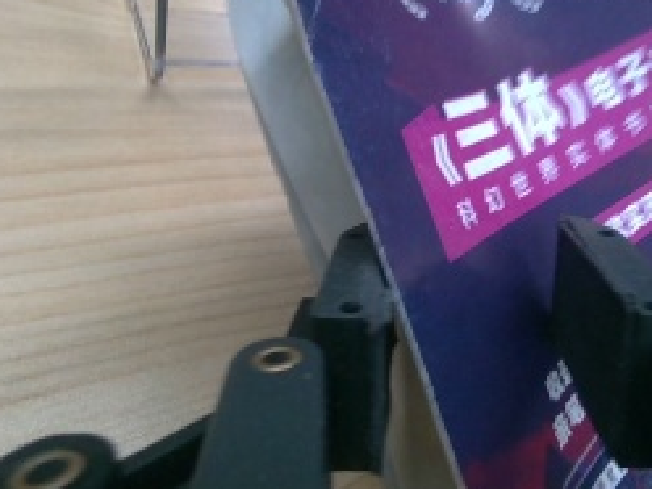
From the viewpoint of this photo, the spot at pixel [427, 258] is 8.9cm away.
From the viewpoint of this photo, the spot at pixel [72, 311] is 16.3cm away.
From the viewpoint of this photo, the spot at pixel [374, 279] is 8.5cm away.
